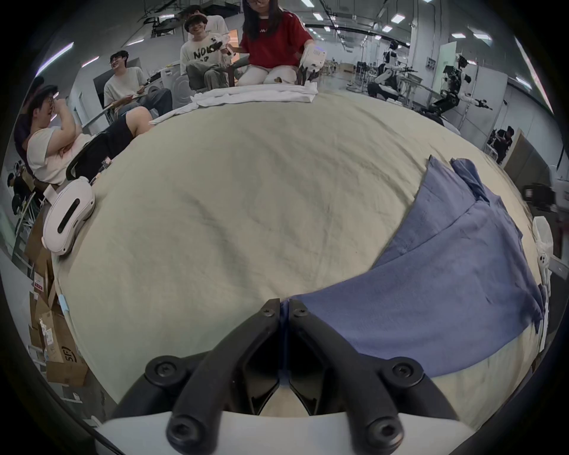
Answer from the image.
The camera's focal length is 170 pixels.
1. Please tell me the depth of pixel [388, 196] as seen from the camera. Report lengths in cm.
19.0 centimetres.
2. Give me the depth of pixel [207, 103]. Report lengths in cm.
53.3 centimetres.
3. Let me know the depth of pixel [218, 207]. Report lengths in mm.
184 millimetres.
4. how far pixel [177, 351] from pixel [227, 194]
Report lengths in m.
0.178 metres.
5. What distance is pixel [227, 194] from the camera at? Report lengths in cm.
19.6 centimetres.
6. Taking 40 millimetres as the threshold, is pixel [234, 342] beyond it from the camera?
Yes.
